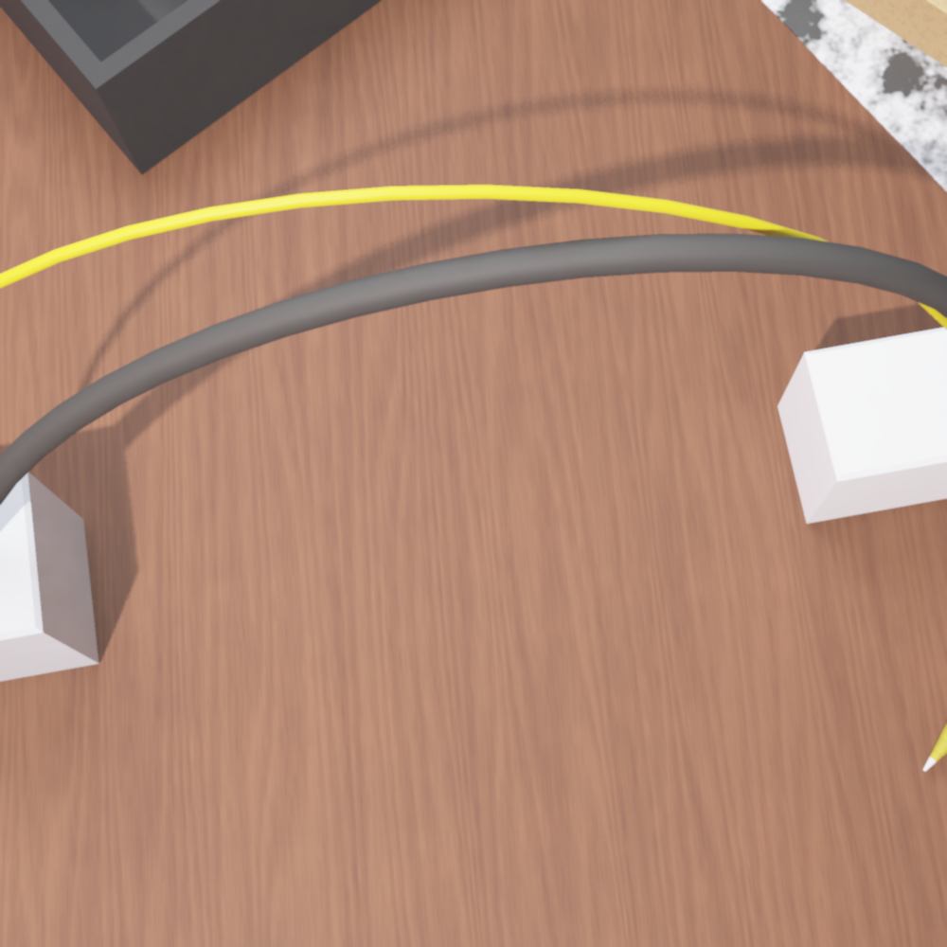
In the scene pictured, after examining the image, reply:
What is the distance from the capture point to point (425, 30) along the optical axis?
27.48 inches

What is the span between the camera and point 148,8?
27.64 inches

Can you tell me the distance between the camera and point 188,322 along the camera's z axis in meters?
0.66

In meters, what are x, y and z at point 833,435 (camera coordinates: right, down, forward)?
(0.136, -0.014, 0.565)

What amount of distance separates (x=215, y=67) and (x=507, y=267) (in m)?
0.30

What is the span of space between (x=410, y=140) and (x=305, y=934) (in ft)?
1.14

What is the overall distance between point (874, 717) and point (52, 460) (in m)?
0.36

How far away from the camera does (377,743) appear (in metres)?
0.61

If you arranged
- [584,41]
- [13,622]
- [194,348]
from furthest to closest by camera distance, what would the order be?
[584,41], [13,622], [194,348]

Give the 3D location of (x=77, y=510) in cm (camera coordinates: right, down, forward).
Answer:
(-16.9, 1.6, 64.0)

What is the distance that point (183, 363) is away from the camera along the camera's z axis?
452 millimetres

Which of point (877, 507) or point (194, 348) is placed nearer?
point (194, 348)

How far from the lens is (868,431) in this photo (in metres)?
0.56

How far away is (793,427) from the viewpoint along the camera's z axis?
618mm

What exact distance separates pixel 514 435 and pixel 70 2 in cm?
29.9

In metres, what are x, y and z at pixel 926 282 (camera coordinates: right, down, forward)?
(0.134, -0.056, 0.442)

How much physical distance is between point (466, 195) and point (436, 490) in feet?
0.82

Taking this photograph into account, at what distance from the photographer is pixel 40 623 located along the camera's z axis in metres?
0.55

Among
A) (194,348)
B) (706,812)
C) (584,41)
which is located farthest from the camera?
(584,41)

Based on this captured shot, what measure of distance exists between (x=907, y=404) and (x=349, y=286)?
9.68 inches

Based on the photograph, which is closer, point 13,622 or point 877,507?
point 13,622

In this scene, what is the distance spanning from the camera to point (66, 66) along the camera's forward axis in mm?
644
